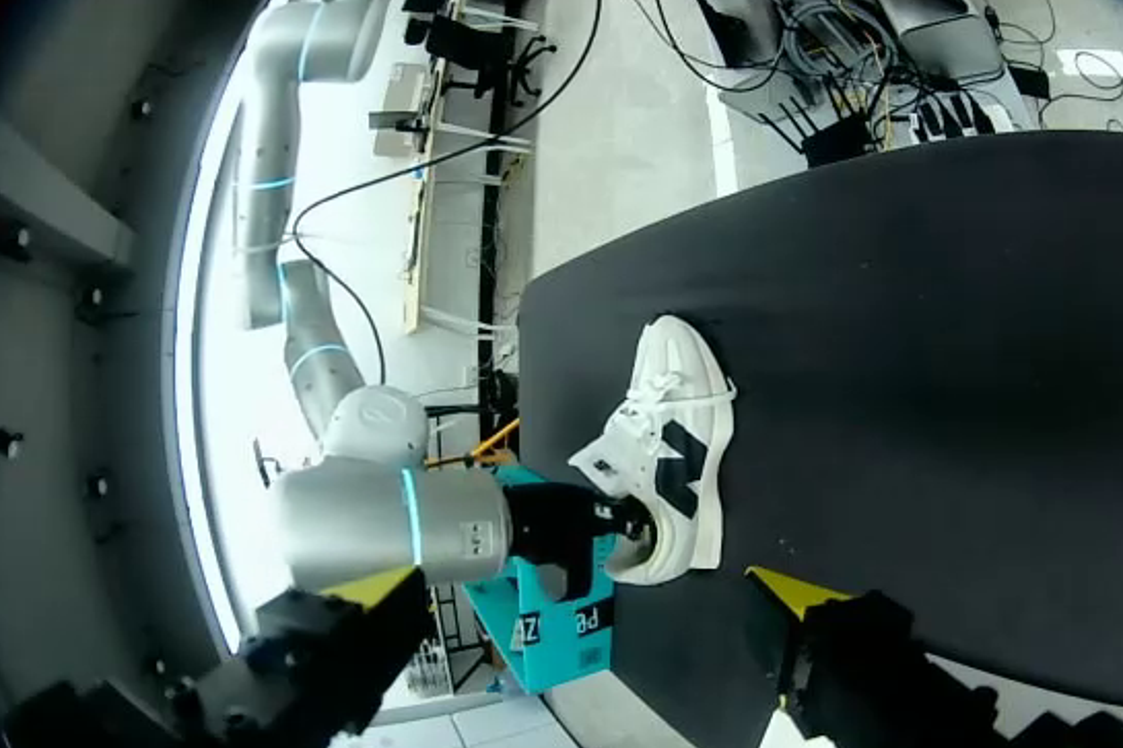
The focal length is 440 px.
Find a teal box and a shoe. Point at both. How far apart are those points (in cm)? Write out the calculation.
Teal box: pixel (553, 643), depth ≈ 60.4 cm
Shoe: pixel (658, 452), depth ≈ 42.4 cm
Offset in the image plane ≈ 33.1 cm
Depth offset = 60.4 - 42.4 = 18.0 cm
Straight-line distance = sqrt(offset in the image plane^2 + depth offset^2) = sqrt(33.1^2 + 18.0^2) = 37.7 cm
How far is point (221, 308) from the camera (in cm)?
231.5
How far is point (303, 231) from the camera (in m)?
2.56
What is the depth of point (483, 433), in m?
3.43
